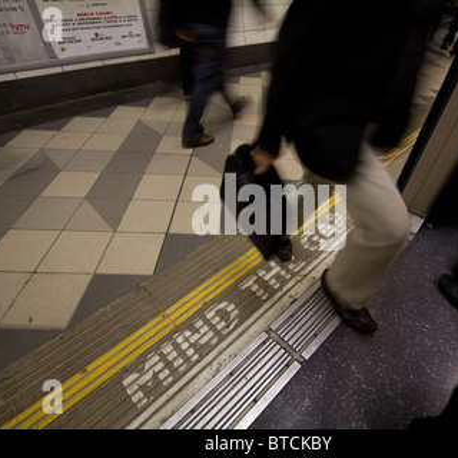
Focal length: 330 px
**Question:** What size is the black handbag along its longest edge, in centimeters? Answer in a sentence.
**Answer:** At full length, the black handbag measures close to 41.2 centimetres.

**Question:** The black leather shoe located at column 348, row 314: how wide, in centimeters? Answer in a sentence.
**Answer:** The physical width of the black leather shoe located at column 348, row 314 comes out to 9.3 centimetres.

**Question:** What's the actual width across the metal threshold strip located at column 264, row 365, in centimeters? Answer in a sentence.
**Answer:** The estimated width of the metal threshold strip located at column 264, row 365 is 18.1 centimetres.

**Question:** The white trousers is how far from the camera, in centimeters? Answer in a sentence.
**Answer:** The range from the camera to the white trousers is 100.2 centimetres.

